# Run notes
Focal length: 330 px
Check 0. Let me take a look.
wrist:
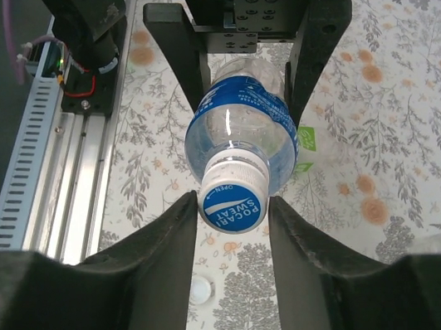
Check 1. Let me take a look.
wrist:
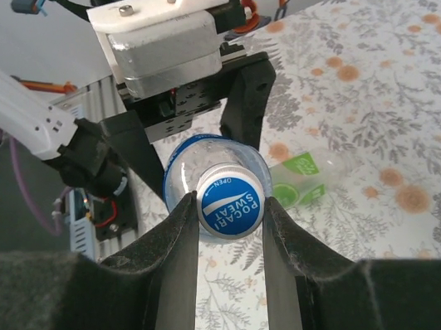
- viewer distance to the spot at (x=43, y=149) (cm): 44.8
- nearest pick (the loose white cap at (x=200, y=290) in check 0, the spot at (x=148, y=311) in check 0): spot at (x=148, y=311) in check 0
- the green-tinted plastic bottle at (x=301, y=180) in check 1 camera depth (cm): 43.3
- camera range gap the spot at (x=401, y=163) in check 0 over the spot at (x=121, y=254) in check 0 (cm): 42.5
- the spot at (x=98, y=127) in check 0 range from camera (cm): 48.1
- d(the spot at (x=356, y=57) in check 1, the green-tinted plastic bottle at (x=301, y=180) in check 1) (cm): 31.3
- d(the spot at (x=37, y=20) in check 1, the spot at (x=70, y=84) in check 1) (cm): 16.1
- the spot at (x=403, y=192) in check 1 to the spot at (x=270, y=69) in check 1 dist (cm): 34.9
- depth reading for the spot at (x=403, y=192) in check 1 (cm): 44.2
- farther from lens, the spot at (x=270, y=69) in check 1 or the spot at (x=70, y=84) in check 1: spot at (x=70, y=84) in check 1
